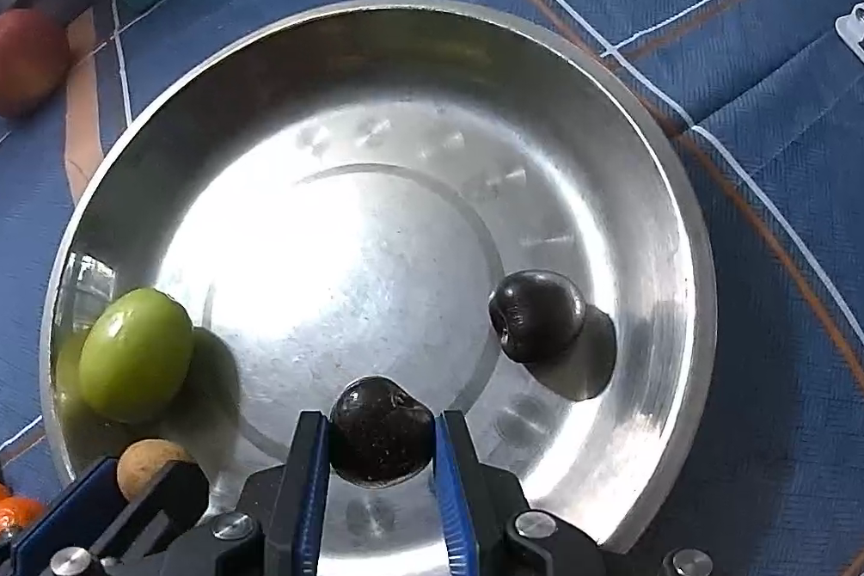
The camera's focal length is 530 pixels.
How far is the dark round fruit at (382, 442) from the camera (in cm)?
12.6
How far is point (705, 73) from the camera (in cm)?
17.0
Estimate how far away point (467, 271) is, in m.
0.175
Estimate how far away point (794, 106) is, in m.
0.154
